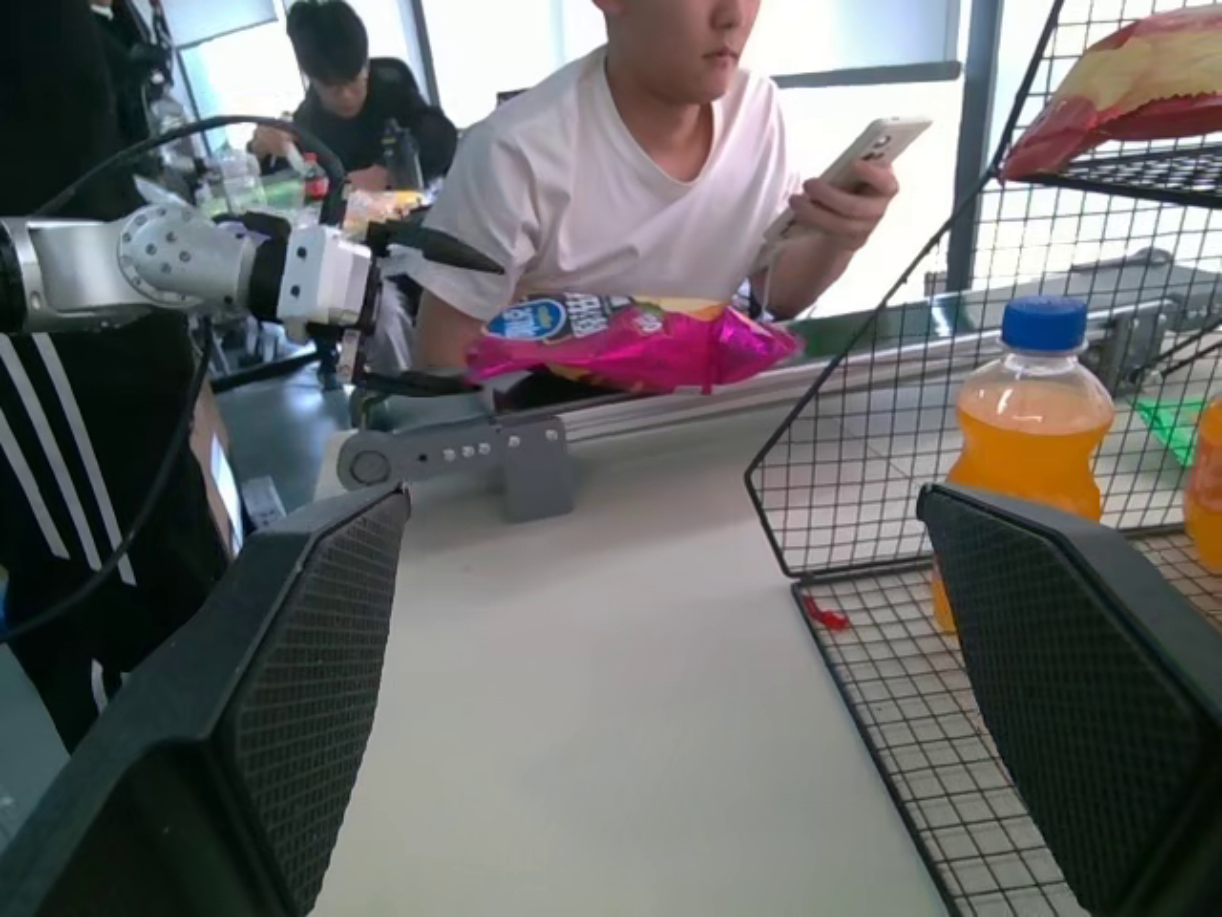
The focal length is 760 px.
How much does the pink snack bag measure along its longest side? Give it in centimetres. Roughly is fine.

20

Teleop here, how wide is the pink snack bag so I can set the jaws? Give it in centimetres. Roughly is fine.

6

Which object has the greater depth, the orange bottle located at (1037, 415) or the pink snack bag?

pink snack bag

